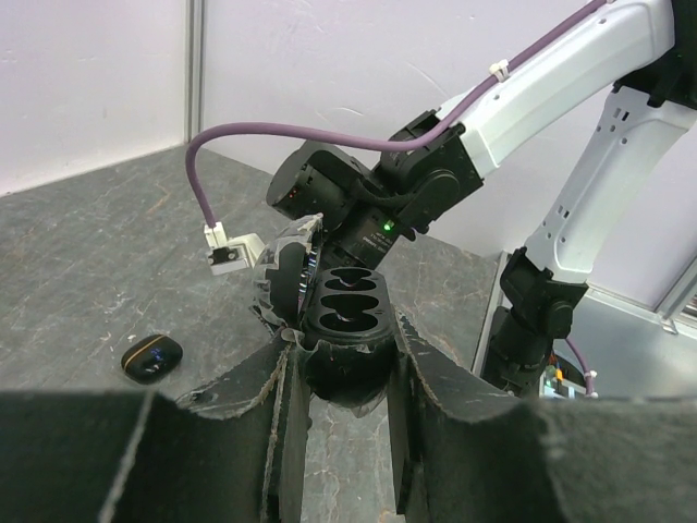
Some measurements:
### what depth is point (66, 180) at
Relative to the camera, point (66, 180) sits at a depth of 27.4 in.

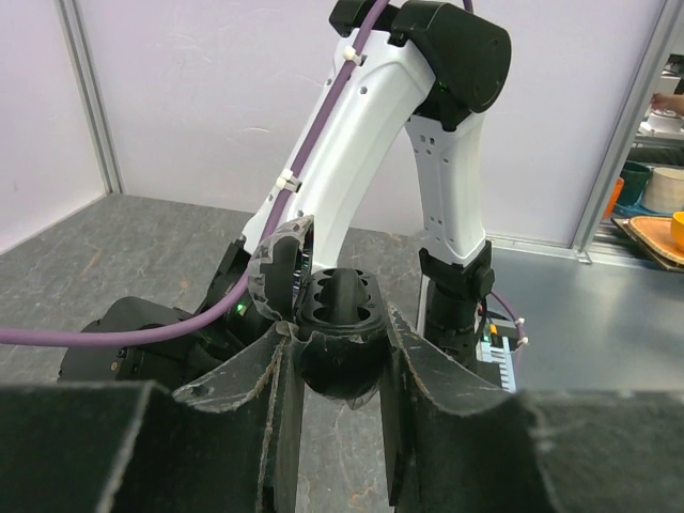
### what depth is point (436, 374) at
Relative to the camera, point (436, 374) sits at a depth of 3.5 in.

